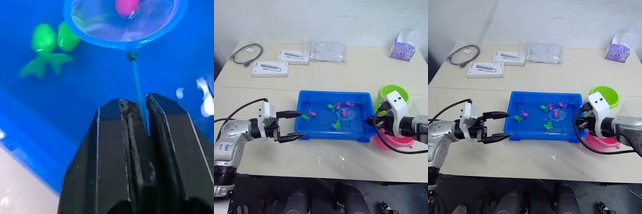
depth of the spot at pixel (58, 30) (millimetres) ... 196
the spot at pixel (48, 60) depth from viewpoint (millimetres) ... 198
proximity winner the spot at pixel (109, 7) vs the spot at pixel (161, 141) ... spot at pixel (161, 141)
range to the spot at pixel (108, 120) (millimetres) ... 74
